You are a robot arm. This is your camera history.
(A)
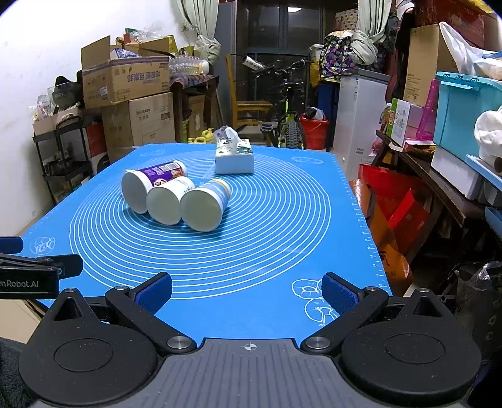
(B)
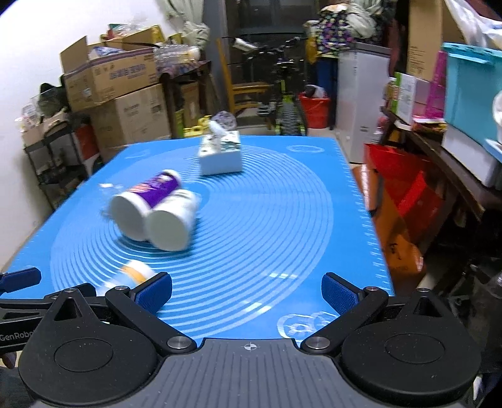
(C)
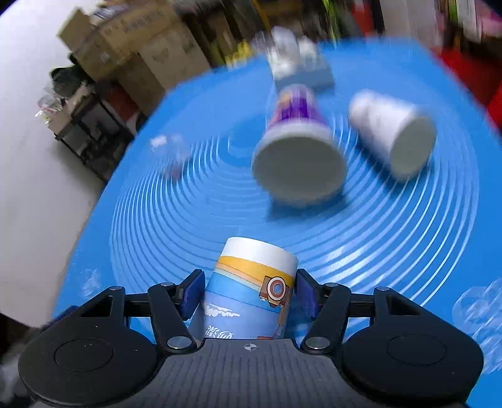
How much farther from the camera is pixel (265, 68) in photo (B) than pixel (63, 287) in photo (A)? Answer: 229.1 centimeters.
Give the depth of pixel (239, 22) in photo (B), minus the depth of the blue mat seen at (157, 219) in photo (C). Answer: 182.6 centimeters.
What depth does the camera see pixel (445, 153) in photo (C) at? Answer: ~17.9 centimeters.
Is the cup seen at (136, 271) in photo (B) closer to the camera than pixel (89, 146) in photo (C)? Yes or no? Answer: Yes.
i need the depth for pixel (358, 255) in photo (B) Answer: ~28.3 centimeters.
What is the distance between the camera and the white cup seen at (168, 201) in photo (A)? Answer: ~34.8 centimeters.
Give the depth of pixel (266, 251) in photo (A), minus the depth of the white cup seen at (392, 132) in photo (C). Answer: 16.8 centimeters.
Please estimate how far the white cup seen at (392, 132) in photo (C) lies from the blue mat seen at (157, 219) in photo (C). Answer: ~28.0 centimeters.
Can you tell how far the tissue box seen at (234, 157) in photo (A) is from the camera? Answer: ~51.4 centimeters.
